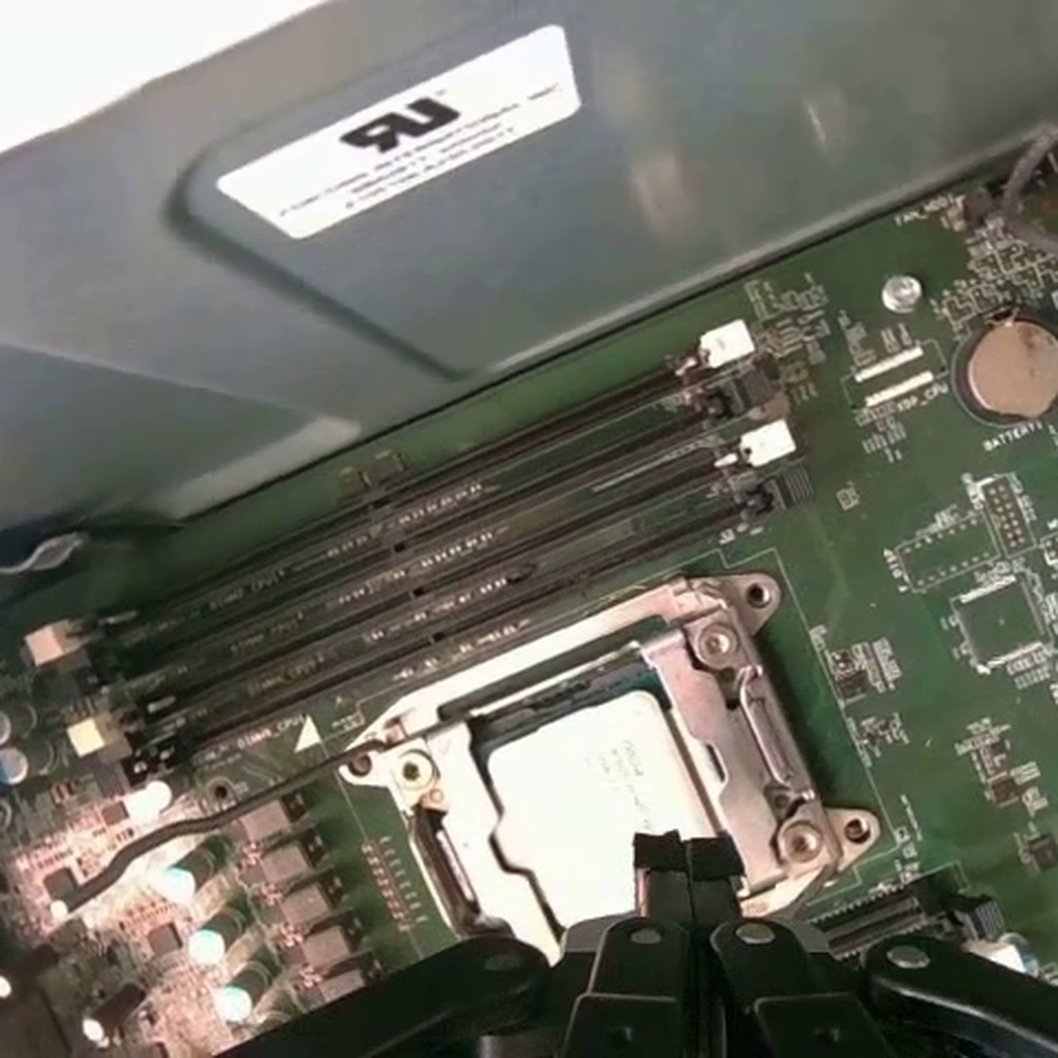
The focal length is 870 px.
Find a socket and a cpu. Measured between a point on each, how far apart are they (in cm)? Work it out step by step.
Socket: pixel (754, 704), depth ≈ 18.4 cm
Cpu: pixel (589, 807), depth ≈ 18.6 cm
Gap in the image plane ≈ 4.2 cm
Depth gap = 18.6 − 18.4 = 0.2 cm
Total distance = √(gap in the image plane² + depth gap²) = √(4.2² + 0.2²) = 4.2 cm
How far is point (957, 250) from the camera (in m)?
0.184
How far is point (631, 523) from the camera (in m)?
0.187
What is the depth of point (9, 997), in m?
0.192
